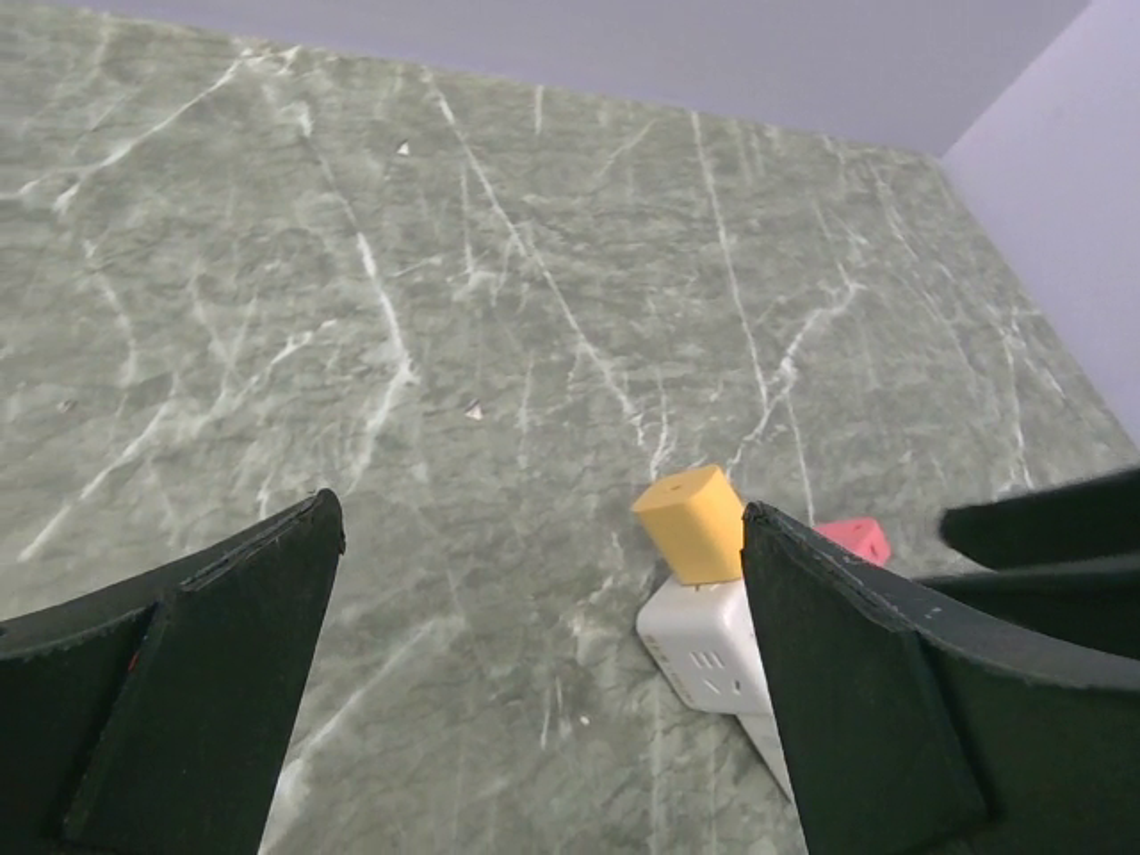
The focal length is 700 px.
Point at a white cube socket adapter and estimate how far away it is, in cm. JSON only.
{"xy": [695, 627], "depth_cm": 28.8}
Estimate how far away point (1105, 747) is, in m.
0.051
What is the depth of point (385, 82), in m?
0.472
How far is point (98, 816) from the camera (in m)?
0.076
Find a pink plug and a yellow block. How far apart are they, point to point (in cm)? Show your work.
Pink plug: at (861, 535), depth ≈ 32.9 cm
Yellow block: at (690, 512), depth ≈ 28.5 cm
Gap in the image plane ≈ 9.1 cm
Depth gap = 32.9 - 28.5 = 4.4 cm
Distance = √(gap in the image plane² + depth gap²) = √(9.1² + 4.4²) = 10.1 cm
